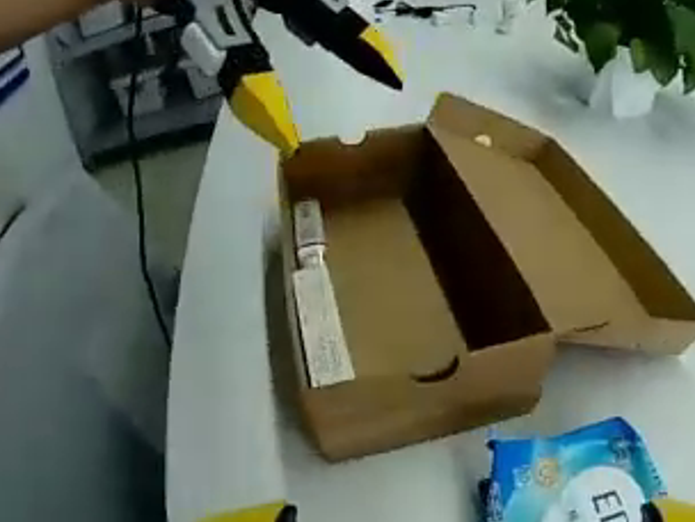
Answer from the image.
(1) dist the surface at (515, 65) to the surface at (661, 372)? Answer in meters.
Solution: 0.739 m
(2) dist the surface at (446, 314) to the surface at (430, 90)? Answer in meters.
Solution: 0.509 m
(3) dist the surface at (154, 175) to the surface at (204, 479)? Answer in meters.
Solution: 2.359 m
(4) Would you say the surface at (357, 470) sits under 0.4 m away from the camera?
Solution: Yes
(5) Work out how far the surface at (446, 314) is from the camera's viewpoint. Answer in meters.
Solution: 0.400 m
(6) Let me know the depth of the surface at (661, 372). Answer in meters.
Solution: 0.322 m
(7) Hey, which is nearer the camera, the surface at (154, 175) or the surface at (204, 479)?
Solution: The surface at (204, 479)
